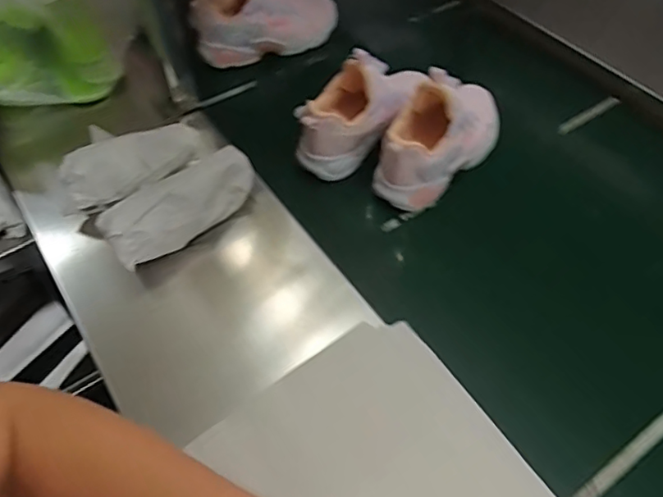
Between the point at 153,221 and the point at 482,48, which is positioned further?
the point at 482,48

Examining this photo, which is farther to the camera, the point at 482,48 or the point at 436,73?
the point at 482,48

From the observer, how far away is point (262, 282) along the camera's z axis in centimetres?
116.8

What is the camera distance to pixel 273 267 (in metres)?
1.154

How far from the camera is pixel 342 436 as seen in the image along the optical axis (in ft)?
1.302

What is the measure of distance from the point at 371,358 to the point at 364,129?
303 millimetres

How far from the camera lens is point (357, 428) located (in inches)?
15.83

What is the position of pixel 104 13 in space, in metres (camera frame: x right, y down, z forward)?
(-0.272, -0.282, 0.655)

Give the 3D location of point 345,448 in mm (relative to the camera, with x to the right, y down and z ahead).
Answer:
(10, 144, 393)

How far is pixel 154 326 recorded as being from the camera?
3.639ft

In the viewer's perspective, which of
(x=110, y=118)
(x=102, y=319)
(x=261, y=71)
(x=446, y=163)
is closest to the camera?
(x=446, y=163)

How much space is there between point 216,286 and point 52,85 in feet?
1.767

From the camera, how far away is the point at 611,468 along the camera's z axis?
457 millimetres

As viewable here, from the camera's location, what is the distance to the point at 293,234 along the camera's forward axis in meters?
1.126

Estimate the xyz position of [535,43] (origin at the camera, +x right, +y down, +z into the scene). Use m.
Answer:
(0.310, -0.311, 0.829)

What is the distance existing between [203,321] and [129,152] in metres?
0.656

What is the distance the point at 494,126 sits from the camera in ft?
2.222

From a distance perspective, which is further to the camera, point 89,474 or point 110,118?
point 110,118

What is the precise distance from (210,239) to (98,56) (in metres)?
0.306

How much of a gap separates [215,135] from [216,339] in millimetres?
558

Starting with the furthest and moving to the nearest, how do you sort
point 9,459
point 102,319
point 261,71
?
1. point 102,319
2. point 261,71
3. point 9,459

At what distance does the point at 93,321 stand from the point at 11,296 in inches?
5.54

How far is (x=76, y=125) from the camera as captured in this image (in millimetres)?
736
